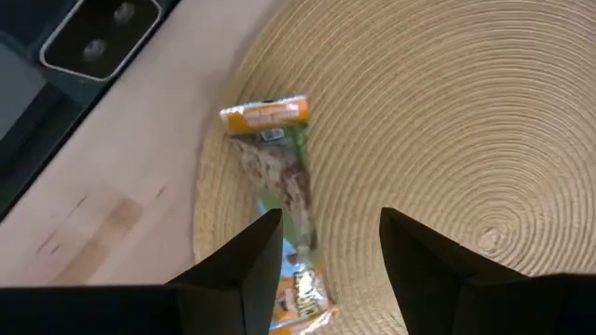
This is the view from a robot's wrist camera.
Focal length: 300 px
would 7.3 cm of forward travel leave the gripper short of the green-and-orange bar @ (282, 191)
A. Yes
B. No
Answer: B. No
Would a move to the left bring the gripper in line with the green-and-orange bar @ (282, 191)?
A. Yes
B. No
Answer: A. Yes
